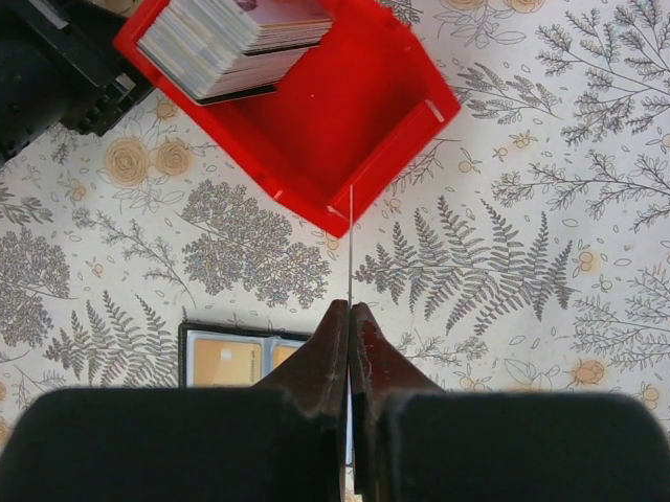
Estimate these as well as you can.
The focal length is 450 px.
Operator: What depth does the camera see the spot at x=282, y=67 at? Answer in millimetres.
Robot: 319
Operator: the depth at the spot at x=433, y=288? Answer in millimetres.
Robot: 334
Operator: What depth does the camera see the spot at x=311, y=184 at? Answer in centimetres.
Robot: 32.0
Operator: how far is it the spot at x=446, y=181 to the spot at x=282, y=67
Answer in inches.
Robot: 5.6
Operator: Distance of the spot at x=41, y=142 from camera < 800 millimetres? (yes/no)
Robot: yes
